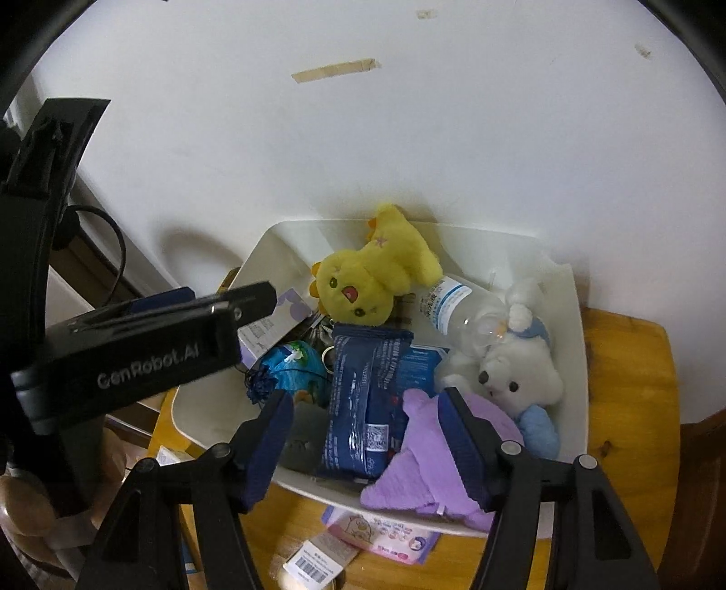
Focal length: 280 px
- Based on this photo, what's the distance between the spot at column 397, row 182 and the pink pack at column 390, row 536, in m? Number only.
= 0.283
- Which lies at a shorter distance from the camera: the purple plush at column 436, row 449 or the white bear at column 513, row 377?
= purple plush
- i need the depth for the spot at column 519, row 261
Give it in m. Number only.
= 0.228
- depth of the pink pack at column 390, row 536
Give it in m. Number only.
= 0.167
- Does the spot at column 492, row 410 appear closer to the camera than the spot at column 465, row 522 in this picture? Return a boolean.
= false
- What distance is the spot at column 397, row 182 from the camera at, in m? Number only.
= 0.215
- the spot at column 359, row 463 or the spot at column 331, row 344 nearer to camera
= spot at column 359, row 463
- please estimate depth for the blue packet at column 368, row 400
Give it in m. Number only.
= 0.170
